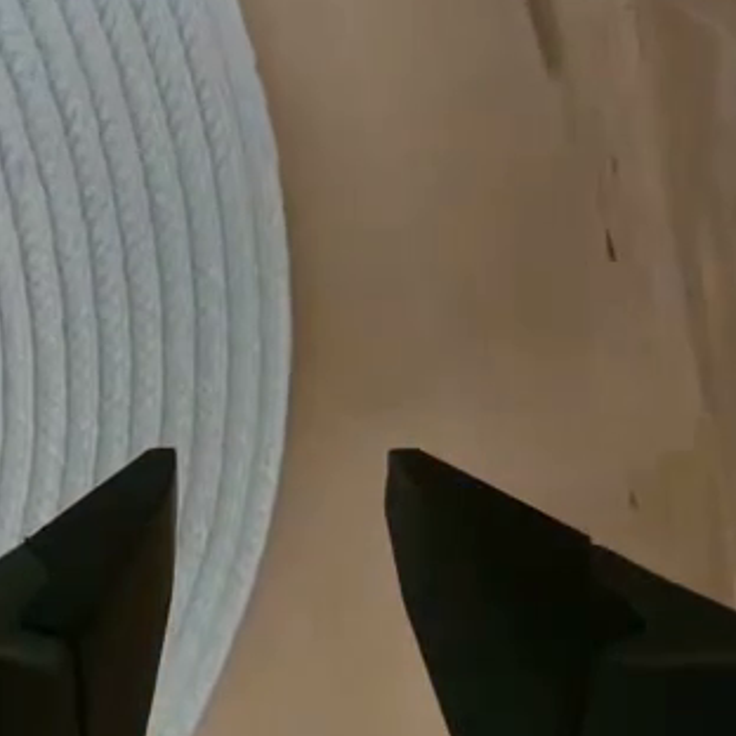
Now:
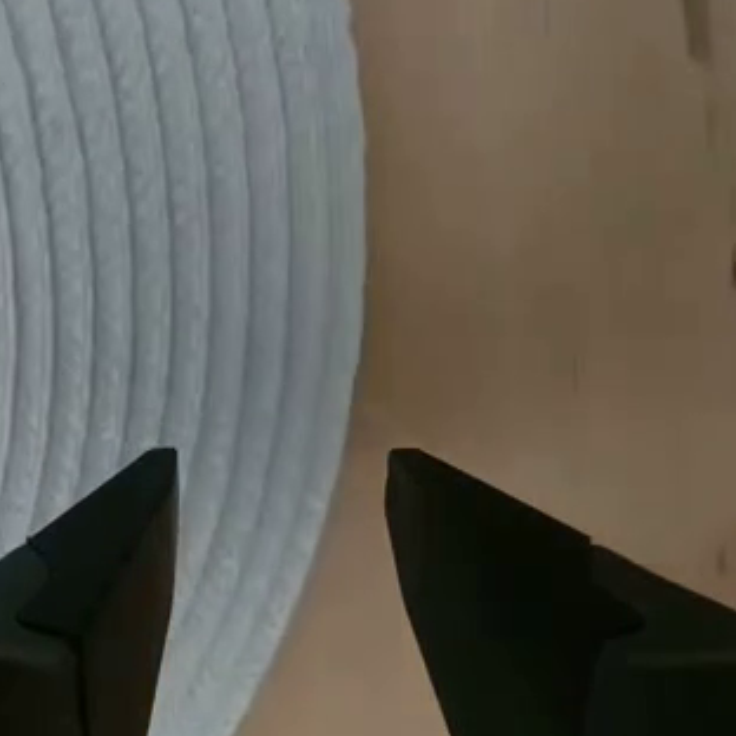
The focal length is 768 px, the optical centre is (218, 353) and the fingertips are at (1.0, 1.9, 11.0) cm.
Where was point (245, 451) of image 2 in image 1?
[202, 430]
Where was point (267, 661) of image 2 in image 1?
[240, 615]
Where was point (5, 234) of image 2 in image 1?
out of view
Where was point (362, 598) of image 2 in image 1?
[318, 554]
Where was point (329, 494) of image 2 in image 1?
[278, 462]
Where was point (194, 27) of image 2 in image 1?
[128, 76]
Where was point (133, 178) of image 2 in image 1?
[88, 206]
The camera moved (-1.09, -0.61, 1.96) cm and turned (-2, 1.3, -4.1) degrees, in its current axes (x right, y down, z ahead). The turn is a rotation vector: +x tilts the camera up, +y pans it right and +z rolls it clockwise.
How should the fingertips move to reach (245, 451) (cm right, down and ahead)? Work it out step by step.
Same point in image 1: (202, 430)
Lens distortion: small
Corrected for the turn = (202, 430) rotated by (2, -1.3, 4.1) degrees = (180, 401)
Parallax in x = 180 − 245 = -65 px
Pixels from centre = 180 − 218 = -38 px
Depth = (focal length × move right − pixels from centre × move ahead) ÷ parallax = (768 × (-1.09) − (-38) × 1.96) ÷ (-65) = (-837.12 − (-74.48)) ÷ (-65) = -762.64 ÷ (-65) = 11.7 cm
Right of the camera = (x − centre x) × depth ÷ focal length = (245 − 218) × 11.7 ÷ 768 = 0.4 cm
Down from the camera = (y − centre y) × depth ÷ focal length = (451 − 353) × 11.7 ÷ 768 = 1.5 cm
From the fingertips = (right, down, depth) − fingertips = (0.4, 1.5, 11.7) − (1.0, 1.9, 11.0) = (-0.6, -0.4, 0.7) cm
Between the fingers? maybe
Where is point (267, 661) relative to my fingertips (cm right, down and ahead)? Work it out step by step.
Same point in image 1: (240, 615)
Lens distortion: small
Corrected for the turn = (240, 615) rotated by (2, -1.3, 4.1) degrees = (205, 586)
Parallax in y = 586 − 661 = -75 px
Pixels from centre = 586 − 353 = 233 px
Depth = (focal length × move down − pixels from centre × move ahead) ÷ parallax = (768 × (-0.61) − 233 × 1.96) ÷ (-75) = (-468.48 − 456.68) ÷ (-75) = -925.16 ÷ (-75) = 12.3 cm
Right of the camera = (x − centre x) × depth ÷ focal length = (267 − 218) × 12.3 ÷ 768 = 0.8 cm
Down from the camera = (y − centre y) × depth ÷ focal length = (661 − 353) × 12.3 ÷ 768 = 4.9 cm
From the fingertips = (right, down, depth) − fingertips = (0.8, 4.9, 12.3) − (1.0, 1.9, 11.0) = (-0.2, 3.0, 1.3) cm
Between the fingers? no
